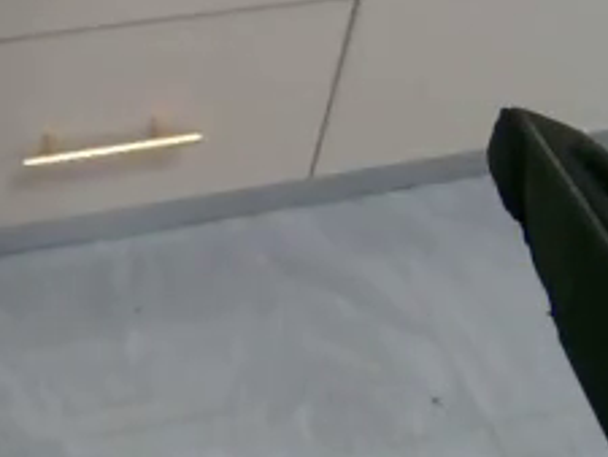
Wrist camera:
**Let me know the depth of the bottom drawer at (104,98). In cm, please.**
About 74.0 centimetres

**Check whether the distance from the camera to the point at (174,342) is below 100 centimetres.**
Yep

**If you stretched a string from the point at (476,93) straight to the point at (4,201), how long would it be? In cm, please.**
About 49.0 centimetres

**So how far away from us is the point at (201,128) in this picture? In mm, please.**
About 825 millimetres

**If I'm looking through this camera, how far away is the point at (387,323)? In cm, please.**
About 90.0 centimetres

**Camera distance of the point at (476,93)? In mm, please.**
About 953 millimetres

